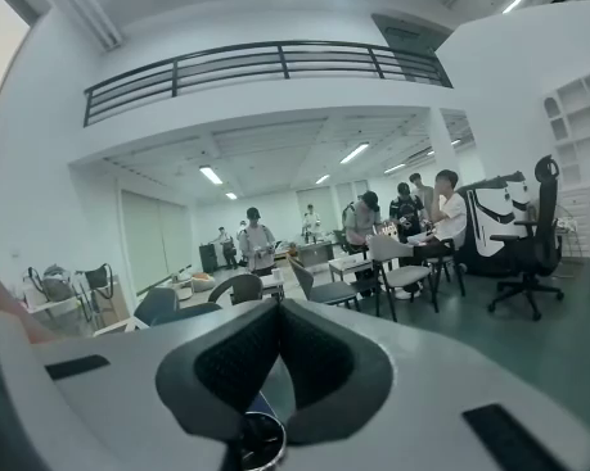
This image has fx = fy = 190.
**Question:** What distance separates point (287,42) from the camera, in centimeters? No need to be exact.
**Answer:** It's about 221 cm away.

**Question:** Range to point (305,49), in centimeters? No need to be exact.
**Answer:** Roughly 232 cm from the viewpoint.

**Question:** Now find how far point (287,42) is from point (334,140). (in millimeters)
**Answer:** The distance is about 2272 mm.

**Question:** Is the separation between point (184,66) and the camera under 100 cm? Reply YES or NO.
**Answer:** NO

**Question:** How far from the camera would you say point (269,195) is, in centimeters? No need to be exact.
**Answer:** That's 731 cm.

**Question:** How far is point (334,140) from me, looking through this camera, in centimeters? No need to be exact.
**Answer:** It's about 402 cm away.

